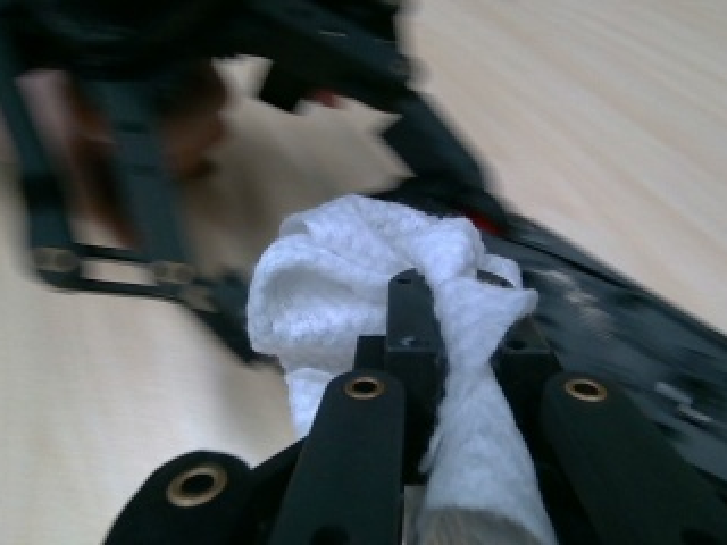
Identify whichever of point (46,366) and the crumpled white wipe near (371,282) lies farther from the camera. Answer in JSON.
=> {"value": "point (46,366)"}
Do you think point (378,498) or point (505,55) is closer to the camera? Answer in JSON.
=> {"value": "point (378,498)"}
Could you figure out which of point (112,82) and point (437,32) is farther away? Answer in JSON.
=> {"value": "point (437,32)"}
